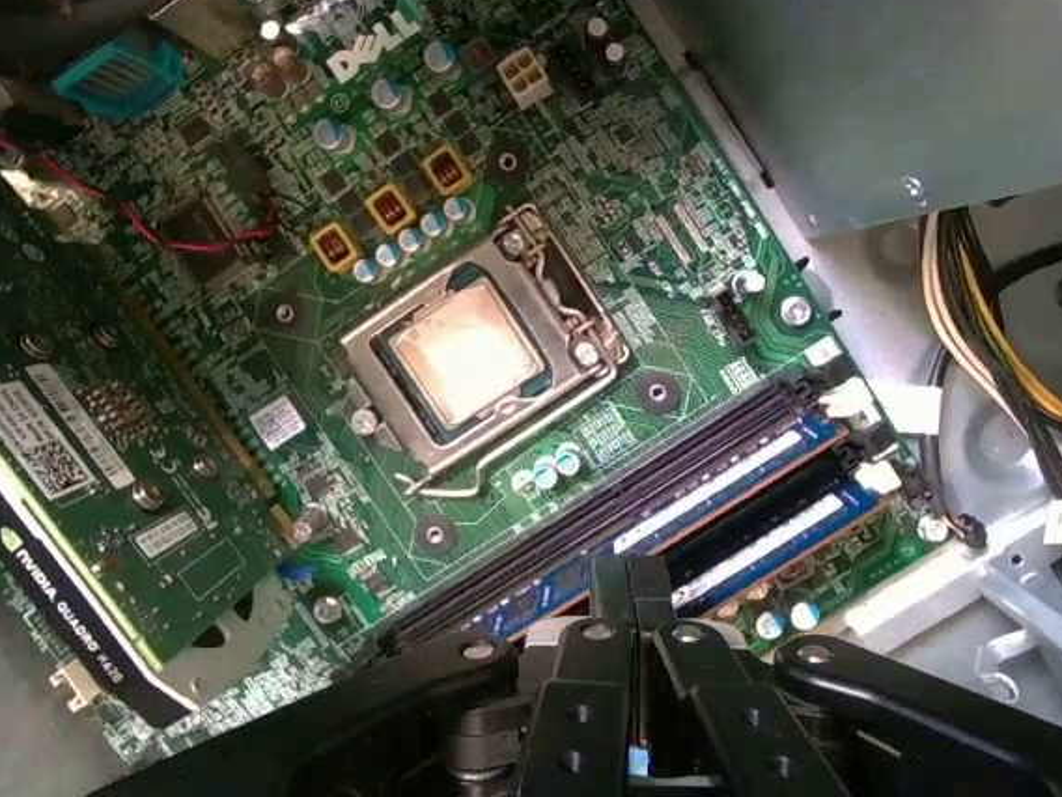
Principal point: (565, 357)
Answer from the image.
[request] What are the camera-frame x, y, z coordinates of the processor socket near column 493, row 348, in centimeters? The axes are x right, y up, z backward.
[reply] (-2.0, 0.2, -19.9)
